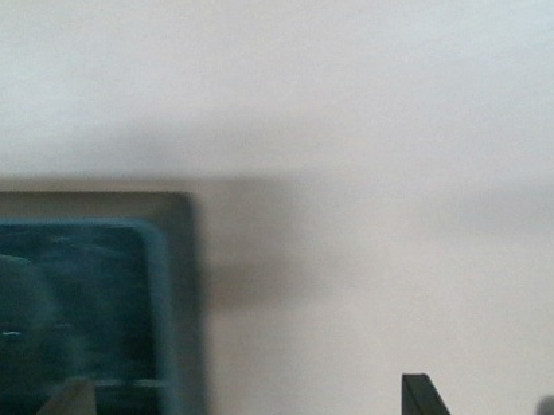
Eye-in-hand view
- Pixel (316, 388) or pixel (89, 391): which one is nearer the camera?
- pixel (89, 391)
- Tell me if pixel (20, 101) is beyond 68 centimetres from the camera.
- no
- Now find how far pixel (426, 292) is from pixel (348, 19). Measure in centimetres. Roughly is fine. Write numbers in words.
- eighteen centimetres
